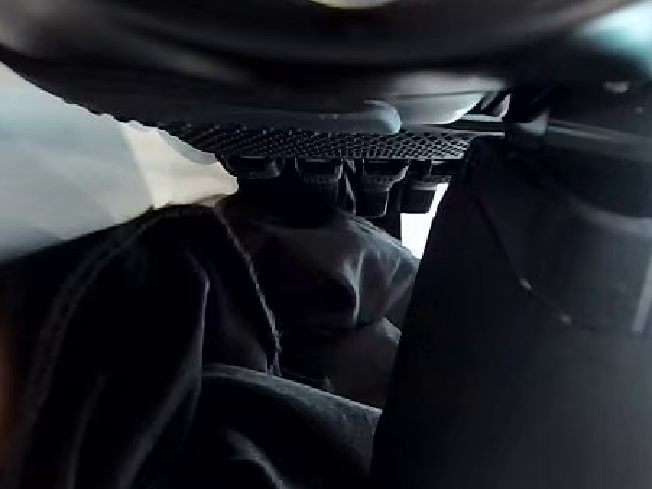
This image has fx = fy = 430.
What's the camera depth reading for the spot at 83,255 in centimetres? Round it. Answer in a sentence.
It's 10 cm away.
What's the camera depth reading for the spot at 383,110 in centimetres? Round it. Answer in a sentence.
It's 6 cm away.
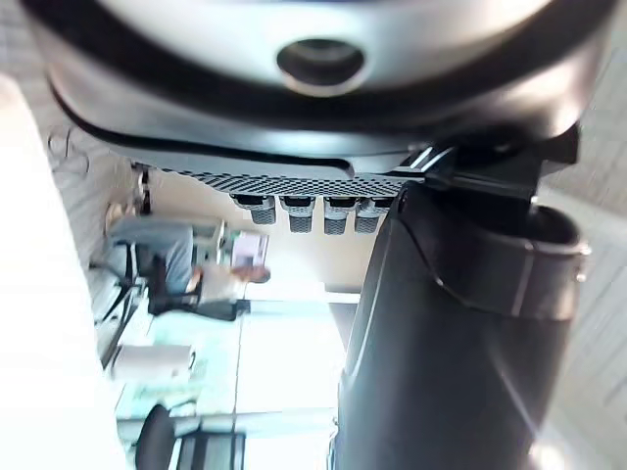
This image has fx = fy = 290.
What's the camera depth reading for the spot at 415,166 in centimetres? Round it. Answer in a sentence.
It's 6 cm away.
What's the camera depth reading for the spot at 530,388 in centimetres? Round it. Answer in a sentence.
It's 6 cm away.
